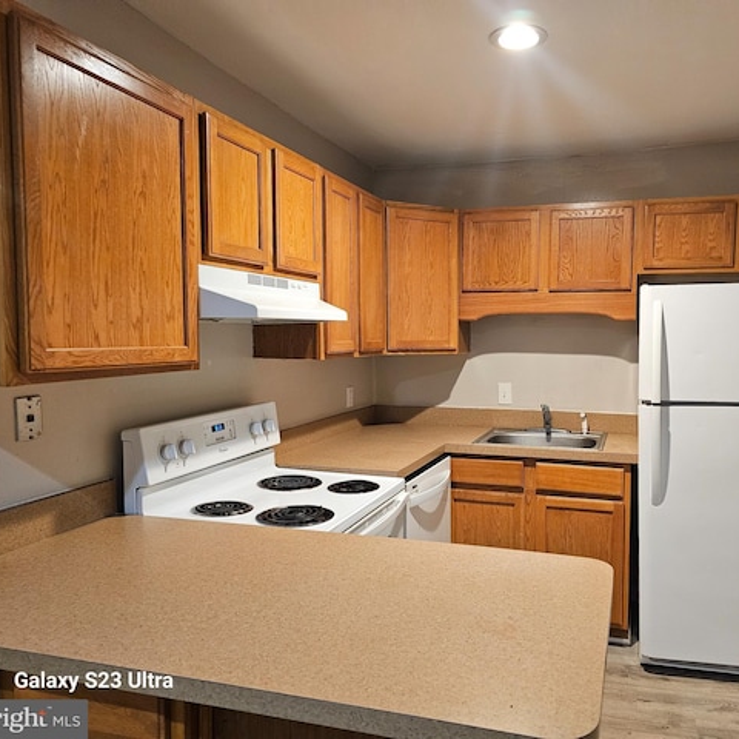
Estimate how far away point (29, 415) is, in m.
1.618
